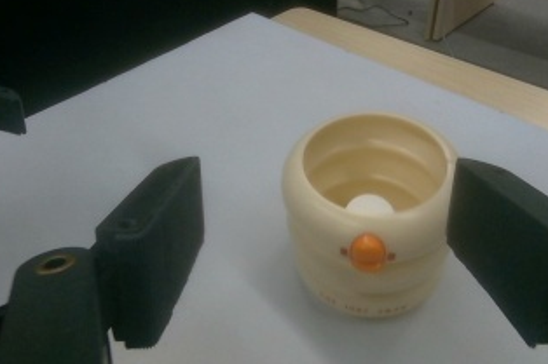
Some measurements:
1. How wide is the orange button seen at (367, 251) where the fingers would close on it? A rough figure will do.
2cm
